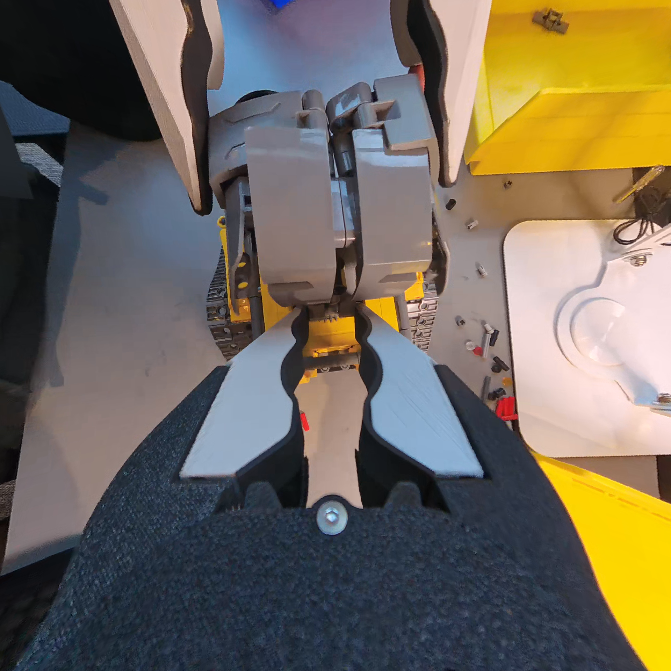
Q1. From where this photo was taken, how far away is the spot at (x=79, y=364)? (in inches)
A1. 10.3

Q2. How far back from the lens is the spot at (x=500, y=495)? (in inches)
A2. 2.3

Q3. Next, the distance between the spot at (x=181, y=183) and the spot at (x=270, y=301). (in inches)
A3. 8.6

Q4. What's the camera depth reading for the spot at (x=545, y=101)? (in inches)
A4. 7.6

